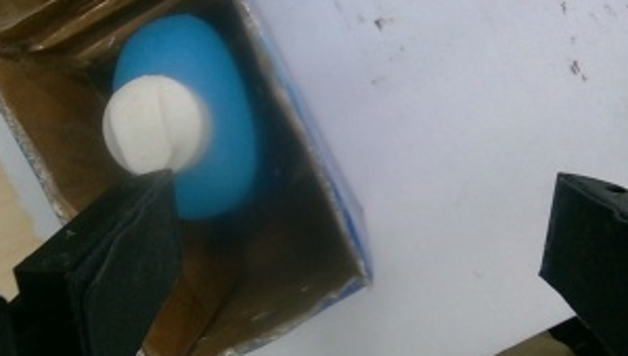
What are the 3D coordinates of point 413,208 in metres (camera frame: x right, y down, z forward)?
(0.073, 0.022, 0.335)

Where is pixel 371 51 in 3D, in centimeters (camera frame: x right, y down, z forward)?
(4.2, -9.2, 32.8)

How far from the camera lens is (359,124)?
33.2 centimetres

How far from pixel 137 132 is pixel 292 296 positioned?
0.109 metres

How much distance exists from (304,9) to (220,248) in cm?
17.9

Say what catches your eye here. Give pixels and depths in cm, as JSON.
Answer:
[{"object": "blue bottle", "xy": [222, 135], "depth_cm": 16.2}, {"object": "white cap", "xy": [155, 124], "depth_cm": 13.7}, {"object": "white sheet", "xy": [457, 120], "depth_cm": 32.9}]

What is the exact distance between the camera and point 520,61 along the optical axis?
1.061 feet

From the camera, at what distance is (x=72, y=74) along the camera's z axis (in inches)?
9.00

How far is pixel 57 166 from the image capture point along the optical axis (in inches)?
7.32

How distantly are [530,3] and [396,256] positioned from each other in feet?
0.680

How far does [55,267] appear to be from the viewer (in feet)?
0.204

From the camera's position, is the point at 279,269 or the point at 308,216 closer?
the point at 279,269

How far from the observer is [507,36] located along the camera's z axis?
32.2 centimetres

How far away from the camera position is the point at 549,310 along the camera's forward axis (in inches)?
13.26

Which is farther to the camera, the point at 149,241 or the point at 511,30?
the point at 511,30

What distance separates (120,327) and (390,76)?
28.6cm

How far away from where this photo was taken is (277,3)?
0.328 m
